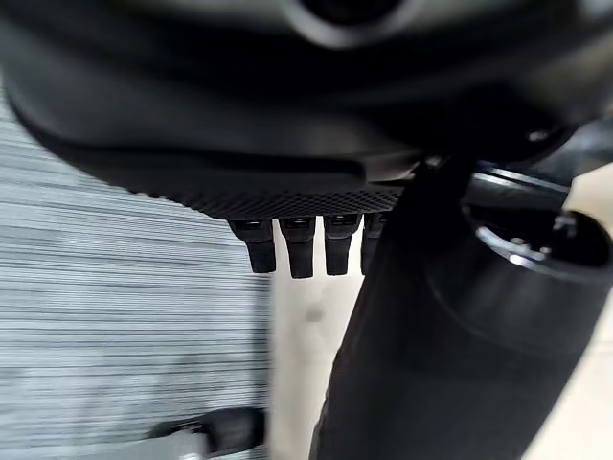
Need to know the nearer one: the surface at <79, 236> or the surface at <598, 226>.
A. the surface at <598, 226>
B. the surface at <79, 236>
A. the surface at <598, 226>
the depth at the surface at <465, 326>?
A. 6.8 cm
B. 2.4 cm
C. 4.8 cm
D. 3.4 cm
C. 4.8 cm
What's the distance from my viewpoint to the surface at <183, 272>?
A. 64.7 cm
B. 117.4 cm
A. 64.7 cm
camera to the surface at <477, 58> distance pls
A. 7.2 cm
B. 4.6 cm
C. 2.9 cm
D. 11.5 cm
B. 4.6 cm
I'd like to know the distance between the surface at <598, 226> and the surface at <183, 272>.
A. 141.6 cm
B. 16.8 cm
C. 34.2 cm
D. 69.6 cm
D. 69.6 cm
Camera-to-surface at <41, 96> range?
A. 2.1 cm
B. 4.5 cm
B. 4.5 cm
